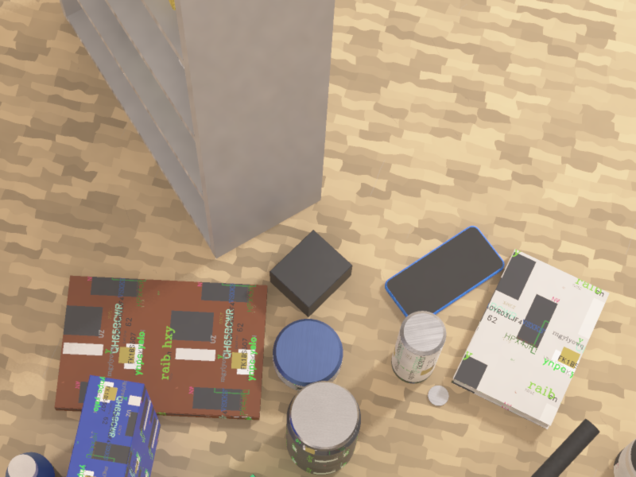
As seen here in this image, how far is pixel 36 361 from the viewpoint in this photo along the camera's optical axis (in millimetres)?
1587

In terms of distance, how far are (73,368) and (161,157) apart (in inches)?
11.71

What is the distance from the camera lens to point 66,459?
154.6cm

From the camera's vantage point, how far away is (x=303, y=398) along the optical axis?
1435 mm

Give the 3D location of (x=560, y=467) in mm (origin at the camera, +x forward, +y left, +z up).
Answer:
(1443, -270, -255)

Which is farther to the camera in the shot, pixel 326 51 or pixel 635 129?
pixel 635 129

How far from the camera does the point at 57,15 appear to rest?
176.0 cm

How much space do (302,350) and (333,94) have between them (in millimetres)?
368

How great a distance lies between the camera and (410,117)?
1718 millimetres

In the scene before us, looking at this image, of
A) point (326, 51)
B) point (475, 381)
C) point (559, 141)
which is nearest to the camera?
point (326, 51)

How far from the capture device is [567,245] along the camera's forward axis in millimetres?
1659

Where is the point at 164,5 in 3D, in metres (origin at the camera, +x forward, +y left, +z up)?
(1.202, 0.142, 0.216)

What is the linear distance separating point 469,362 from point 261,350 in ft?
0.83

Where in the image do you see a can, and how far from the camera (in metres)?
(418, 347), 1.467 metres

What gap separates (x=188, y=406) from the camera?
1.56m

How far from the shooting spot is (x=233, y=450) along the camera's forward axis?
1.55 metres

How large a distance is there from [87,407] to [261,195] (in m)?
0.34

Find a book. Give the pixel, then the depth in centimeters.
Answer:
[166,343], 158.6 centimeters

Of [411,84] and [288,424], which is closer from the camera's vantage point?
[288,424]
